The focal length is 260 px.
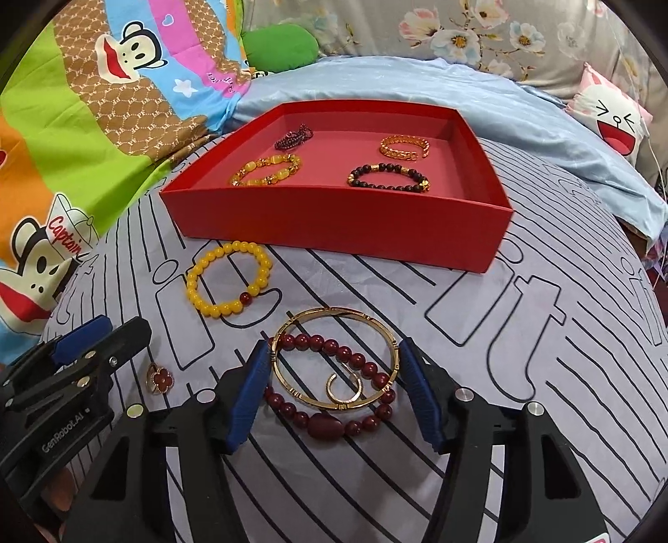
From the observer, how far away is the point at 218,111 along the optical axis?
0.39 m

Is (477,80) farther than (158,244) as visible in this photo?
Yes

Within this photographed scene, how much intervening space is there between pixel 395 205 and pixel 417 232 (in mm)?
21

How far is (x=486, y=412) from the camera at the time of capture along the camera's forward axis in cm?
6.3

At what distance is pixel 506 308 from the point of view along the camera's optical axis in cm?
13.0

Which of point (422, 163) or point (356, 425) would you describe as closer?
point (356, 425)

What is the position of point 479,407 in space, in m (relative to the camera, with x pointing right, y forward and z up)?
(0.045, 0.066, -0.040)

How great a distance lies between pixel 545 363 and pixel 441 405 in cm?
9.1

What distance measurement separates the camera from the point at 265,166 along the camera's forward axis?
261 mm

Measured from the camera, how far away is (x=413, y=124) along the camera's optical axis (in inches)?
10.96

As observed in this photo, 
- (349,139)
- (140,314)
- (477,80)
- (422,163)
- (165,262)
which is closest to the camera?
(140,314)

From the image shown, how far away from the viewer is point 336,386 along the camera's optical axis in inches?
4.59

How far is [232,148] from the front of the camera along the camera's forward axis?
0.23 m

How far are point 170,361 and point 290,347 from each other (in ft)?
0.26

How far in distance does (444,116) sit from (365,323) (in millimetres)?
287

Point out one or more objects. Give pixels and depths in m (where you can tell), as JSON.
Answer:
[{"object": "yellow bead bracelet", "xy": [228, 311]}, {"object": "red box", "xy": [334, 226], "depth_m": 0.147}, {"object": "gold bangle", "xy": [334, 311]}, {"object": "blue sheet", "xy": [418, 88], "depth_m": 0.395}, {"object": "dark red bead bracelet", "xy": [326, 428]}, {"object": "small open gold ring", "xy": [334, 391]}]

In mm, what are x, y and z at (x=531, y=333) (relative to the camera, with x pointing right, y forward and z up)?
(115, 118, -31)

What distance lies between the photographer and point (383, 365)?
12.1cm
